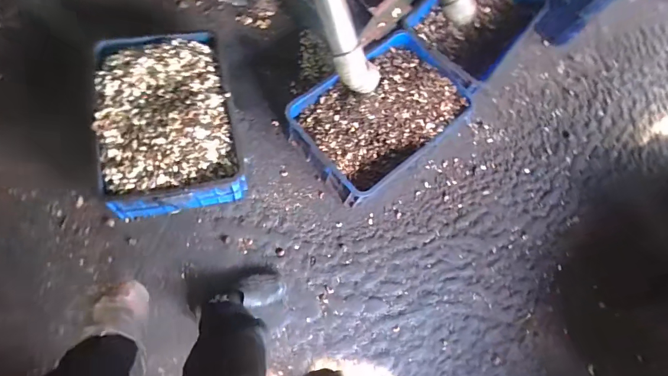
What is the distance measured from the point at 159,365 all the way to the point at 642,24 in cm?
212.4

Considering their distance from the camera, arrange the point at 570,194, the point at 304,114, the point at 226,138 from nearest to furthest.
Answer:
1. the point at 226,138
2. the point at 304,114
3. the point at 570,194

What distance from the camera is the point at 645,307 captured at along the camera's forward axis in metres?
1.327

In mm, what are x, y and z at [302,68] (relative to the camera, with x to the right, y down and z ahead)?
(-115, -434, 1368)

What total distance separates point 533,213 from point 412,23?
0.841 metres

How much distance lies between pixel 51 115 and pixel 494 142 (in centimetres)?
153.5

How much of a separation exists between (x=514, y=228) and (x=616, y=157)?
51.0 cm

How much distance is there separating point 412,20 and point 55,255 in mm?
1446

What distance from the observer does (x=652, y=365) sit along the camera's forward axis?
1327 mm

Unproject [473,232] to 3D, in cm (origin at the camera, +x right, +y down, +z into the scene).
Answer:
(48.1, 15.2, 129.8)

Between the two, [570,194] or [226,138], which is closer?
[226,138]

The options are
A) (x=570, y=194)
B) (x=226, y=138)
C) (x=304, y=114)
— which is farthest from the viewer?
(x=570, y=194)

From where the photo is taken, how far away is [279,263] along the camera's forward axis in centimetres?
120.9

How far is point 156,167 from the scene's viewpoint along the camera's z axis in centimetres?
101.4

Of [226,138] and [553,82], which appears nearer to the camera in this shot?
[226,138]

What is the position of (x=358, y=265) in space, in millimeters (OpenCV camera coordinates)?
(80, 255, 1235)

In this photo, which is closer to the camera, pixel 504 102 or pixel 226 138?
pixel 226 138

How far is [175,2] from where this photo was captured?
1292 millimetres

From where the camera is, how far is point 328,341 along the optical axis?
1.155m

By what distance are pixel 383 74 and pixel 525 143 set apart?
0.601 meters

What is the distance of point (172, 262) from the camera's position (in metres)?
1.135

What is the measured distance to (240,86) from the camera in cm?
132.4

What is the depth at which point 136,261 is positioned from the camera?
113.0 cm
